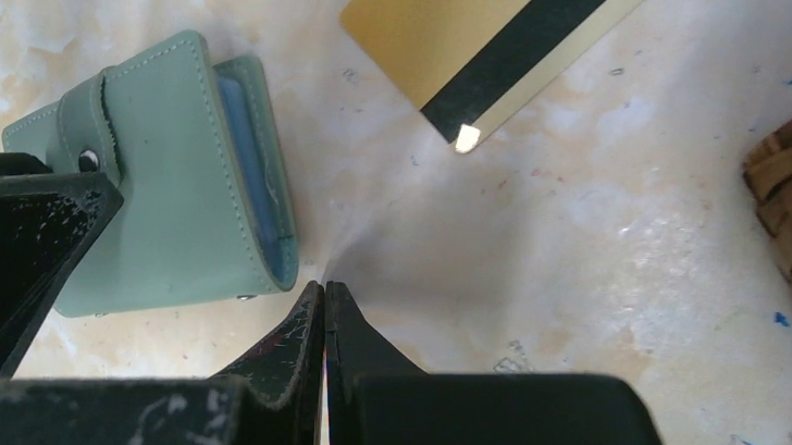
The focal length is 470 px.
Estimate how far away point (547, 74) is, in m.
0.117
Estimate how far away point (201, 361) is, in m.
0.182
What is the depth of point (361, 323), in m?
0.105
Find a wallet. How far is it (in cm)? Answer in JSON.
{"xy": [162, 124], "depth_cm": 13.8}
